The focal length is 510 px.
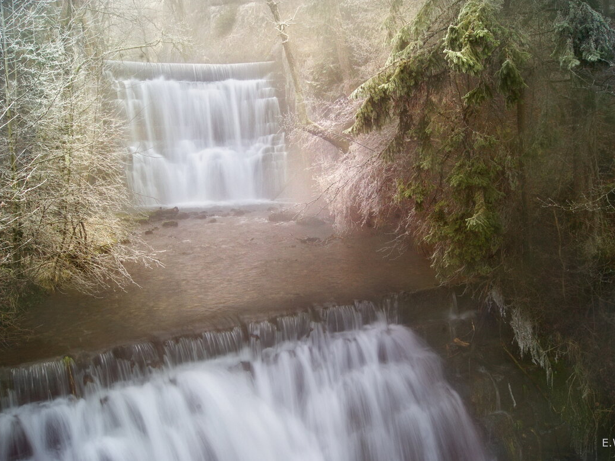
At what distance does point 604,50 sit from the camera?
21.0ft

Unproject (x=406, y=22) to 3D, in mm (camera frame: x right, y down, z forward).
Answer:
(1884, -3942, 9633)

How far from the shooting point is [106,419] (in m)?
7.00

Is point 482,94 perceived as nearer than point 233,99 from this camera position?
Yes

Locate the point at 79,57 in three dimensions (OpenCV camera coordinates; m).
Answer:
(-4.45, -3.37, 10.07)

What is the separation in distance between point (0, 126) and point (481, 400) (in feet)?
27.5

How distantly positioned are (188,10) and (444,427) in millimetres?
23600

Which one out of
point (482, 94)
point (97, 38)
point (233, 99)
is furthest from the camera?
point (233, 99)

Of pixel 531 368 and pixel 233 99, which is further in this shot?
pixel 233 99

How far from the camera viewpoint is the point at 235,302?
8.83 metres

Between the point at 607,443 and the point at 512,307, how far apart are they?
7.79 feet

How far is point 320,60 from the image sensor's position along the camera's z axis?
50.7ft

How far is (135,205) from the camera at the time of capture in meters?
14.8

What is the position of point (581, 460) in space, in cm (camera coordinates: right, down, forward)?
(423, 355, 779)

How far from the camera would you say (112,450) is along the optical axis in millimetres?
6843

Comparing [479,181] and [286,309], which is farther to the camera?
[286,309]

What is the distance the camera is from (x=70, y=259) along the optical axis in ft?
29.6

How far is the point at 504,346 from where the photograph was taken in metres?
8.72

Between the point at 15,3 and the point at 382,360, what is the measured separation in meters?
8.36

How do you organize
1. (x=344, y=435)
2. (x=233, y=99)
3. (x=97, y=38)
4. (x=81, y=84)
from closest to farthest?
1. (x=344, y=435)
2. (x=81, y=84)
3. (x=97, y=38)
4. (x=233, y=99)

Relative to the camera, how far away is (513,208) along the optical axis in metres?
7.74

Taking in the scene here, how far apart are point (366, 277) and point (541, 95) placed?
4.42 meters

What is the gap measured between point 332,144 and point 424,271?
4454 millimetres
